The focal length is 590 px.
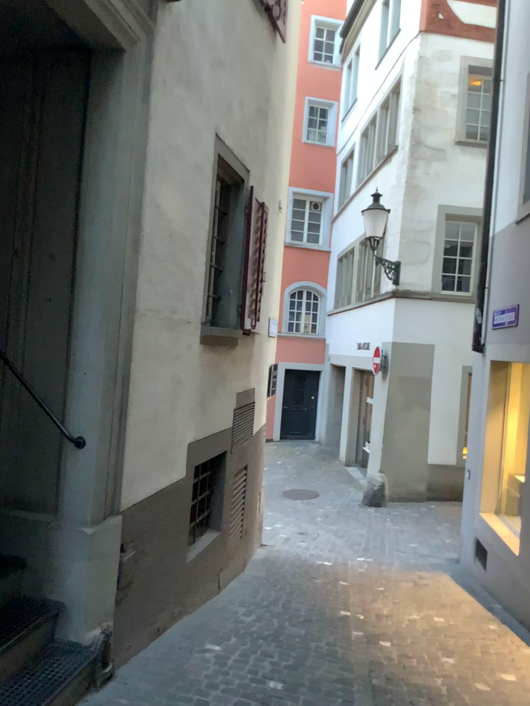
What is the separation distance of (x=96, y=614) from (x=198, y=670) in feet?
2.60

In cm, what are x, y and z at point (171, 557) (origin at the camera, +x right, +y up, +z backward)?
(-57, -131, -361)

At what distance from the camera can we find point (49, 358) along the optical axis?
9.97ft

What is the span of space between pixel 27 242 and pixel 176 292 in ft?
2.99

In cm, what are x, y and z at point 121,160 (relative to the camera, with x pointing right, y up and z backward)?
(-71, 93, -294)

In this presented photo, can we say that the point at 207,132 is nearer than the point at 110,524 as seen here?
No

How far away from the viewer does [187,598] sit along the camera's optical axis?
14.0 ft

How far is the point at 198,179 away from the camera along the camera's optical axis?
3.88 metres

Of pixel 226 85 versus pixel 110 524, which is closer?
pixel 110 524

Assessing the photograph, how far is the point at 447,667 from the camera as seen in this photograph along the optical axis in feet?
12.8

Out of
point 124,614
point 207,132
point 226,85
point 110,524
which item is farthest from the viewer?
point 226,85

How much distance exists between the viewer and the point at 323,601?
16.3 ft

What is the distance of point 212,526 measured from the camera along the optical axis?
478 centimetres

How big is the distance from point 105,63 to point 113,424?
1.82m

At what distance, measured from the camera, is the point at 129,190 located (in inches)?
116

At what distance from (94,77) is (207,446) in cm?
270

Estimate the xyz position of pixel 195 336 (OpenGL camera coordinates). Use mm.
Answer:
(-468, 61, -4035)

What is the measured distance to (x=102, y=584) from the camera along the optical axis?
9.68 feet

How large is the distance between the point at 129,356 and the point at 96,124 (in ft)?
3.87

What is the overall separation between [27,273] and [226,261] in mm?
1973

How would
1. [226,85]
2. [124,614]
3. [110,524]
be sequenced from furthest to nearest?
[226,85]
[124,614]
[110,524]

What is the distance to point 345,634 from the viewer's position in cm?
432
